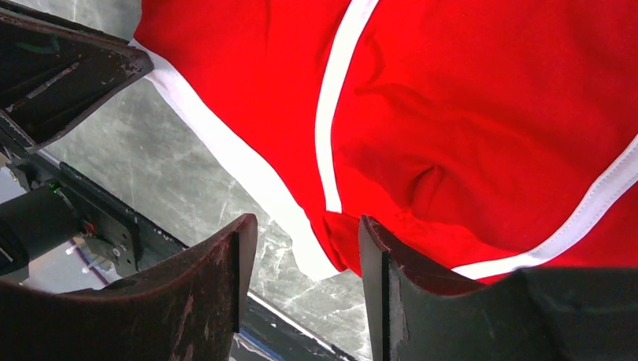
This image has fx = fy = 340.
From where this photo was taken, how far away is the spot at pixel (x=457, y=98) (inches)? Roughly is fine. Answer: 5 in
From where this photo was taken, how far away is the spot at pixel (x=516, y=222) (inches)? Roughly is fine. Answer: 5 in
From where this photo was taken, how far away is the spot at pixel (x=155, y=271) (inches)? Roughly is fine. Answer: 3 in
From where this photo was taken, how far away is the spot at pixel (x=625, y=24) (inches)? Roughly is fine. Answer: 4 in
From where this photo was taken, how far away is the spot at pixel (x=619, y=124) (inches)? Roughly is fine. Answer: 4 in
